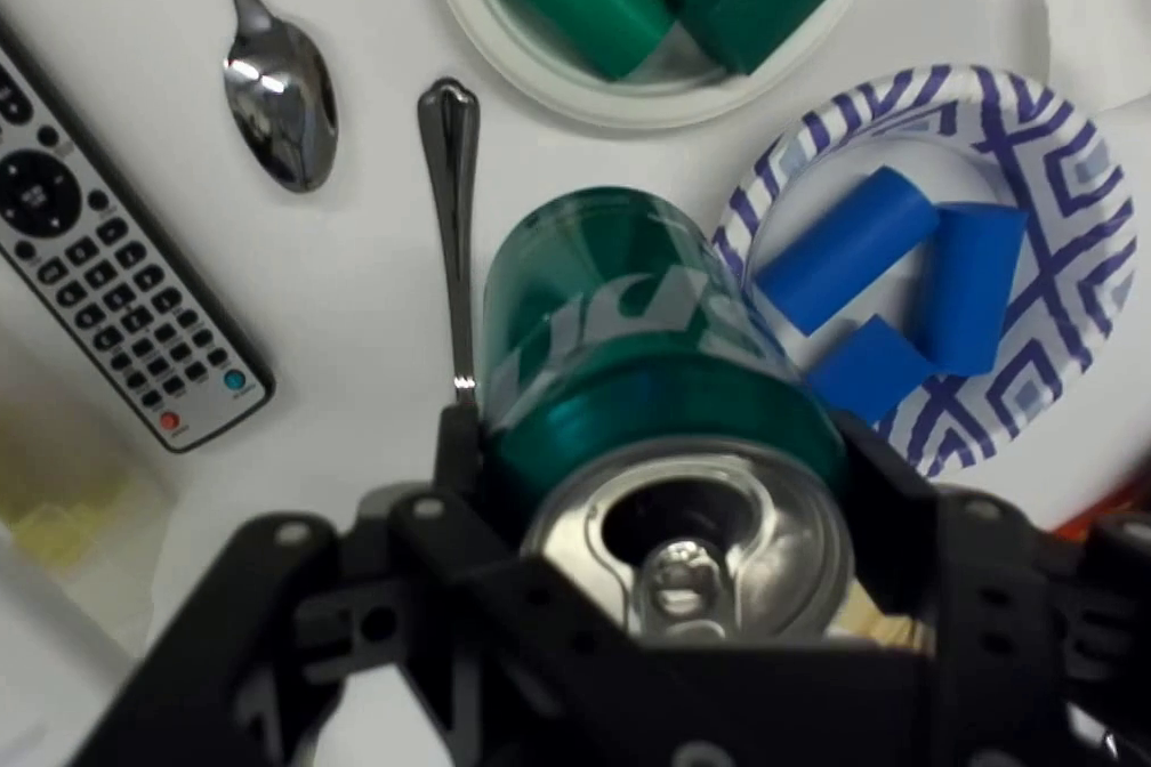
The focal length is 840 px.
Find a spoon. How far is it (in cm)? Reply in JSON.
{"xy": [283, 106], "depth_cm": 27.8}
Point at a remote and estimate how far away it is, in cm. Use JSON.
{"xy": [83, 252], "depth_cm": 28.7}
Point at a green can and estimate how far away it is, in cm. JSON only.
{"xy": [633, 322], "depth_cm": 14.2}
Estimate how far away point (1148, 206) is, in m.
0.315
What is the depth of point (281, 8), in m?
0.280
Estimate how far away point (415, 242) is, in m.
0.310
